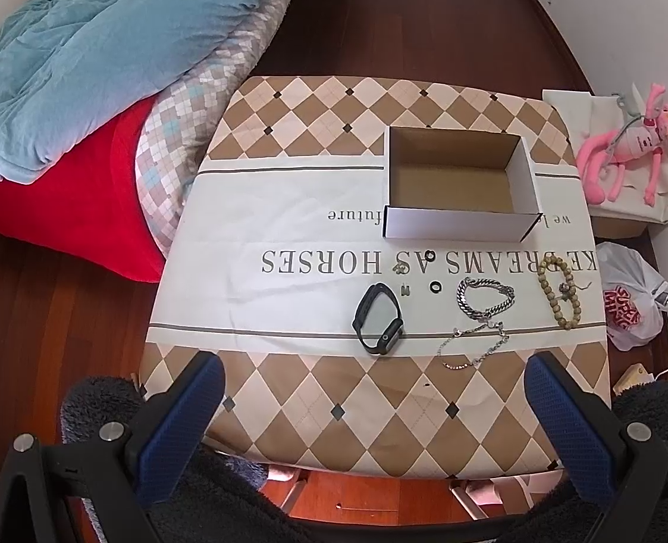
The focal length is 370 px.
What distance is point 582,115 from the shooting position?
79.0 centimetres

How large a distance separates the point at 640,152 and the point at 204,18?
1.069m

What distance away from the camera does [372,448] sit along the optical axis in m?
0.349

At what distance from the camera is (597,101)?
0.784 meters

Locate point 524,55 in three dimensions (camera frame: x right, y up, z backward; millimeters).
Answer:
(817, 942, -1227)

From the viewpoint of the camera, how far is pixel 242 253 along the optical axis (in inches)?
17.55

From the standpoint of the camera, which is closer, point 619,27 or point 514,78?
point 619,27

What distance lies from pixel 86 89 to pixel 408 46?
1262mm

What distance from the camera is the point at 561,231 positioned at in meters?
0.420

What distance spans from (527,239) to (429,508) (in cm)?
63.0

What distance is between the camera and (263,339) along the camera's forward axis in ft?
1.323

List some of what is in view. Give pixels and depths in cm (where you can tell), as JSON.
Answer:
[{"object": "thin silver chain", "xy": [473, 346]}, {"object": "red blanket", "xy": [42, 212]}, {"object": "blue quilt", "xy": [131, 27], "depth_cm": 44.1}, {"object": "wooden bead bracelet", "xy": [559, 292]}, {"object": "cloth-covered table", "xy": [309, 403], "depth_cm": 37.3}, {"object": "silver chain bracelet", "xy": [485, 298]}]

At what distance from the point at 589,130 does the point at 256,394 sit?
103.8 centimetres

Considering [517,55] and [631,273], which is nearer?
[631,273]

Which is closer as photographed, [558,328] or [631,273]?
[558,328]

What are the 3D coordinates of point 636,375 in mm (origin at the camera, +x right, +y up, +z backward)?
(727, -274, -638)

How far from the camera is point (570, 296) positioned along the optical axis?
0.384 m

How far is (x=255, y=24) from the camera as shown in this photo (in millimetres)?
663
